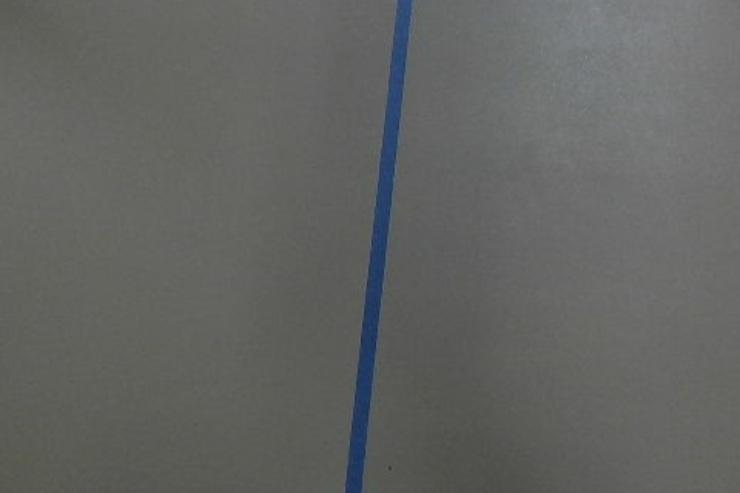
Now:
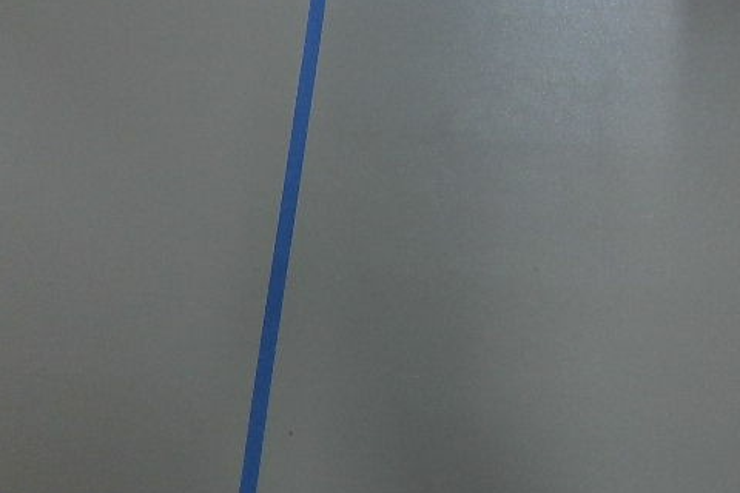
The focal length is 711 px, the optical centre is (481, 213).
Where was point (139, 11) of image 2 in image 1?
[226, 56]
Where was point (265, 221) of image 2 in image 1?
[357, 258]
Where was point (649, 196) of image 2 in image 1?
[736, 225]
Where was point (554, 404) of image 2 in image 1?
[650, 435]
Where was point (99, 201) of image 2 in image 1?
[194, 242]
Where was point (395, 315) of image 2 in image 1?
[488, 348]
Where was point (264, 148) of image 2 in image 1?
[353, 187]
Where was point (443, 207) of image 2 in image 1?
[531, 241]
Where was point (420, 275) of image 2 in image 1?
[511, 308]
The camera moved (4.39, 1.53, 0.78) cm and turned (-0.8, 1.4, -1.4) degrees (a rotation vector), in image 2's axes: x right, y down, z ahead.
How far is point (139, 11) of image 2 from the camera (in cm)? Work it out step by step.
Match in image 1: (226, 56)
Lens distortion: small
With the camera's turn undone = (226, 56) rotated by (0.8, -1.4, 1.4) degrees = (209, 38)
Shift in x = 209 − 139 = 70 px
Pixels from centre = 209 − 481 = -272 px
Depth = (focal length × move right − pixels from centre × move ahead) ÷ shift = (711 × 4.39 − (-272) × 0.78) ÷ 70 = (3121.29 − (-212.16)) ÷ 70 = 3333.45 ÷ 70 = 47.6 cm
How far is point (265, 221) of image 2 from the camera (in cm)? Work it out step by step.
Match in image 1: (357, 258)
Lens distortion: small
With the camera's turn undone = (357, 258) rotated by (0.8, -1.4, 1.4) degrees = (338, 245)
Shift in x = 338 − 265 = 73 px
Pixels from centre = 338 − 481 = -143 px
Depth = (focal length × move right − pixels from centre × move ahead) ÷ shift = (711 × 4.39 − (-143) × 0.78) ÷ 73 = (3121.29 − (-111.54)) ÷ 73 = 3232.83 ÷ 73 = 44.3 cm
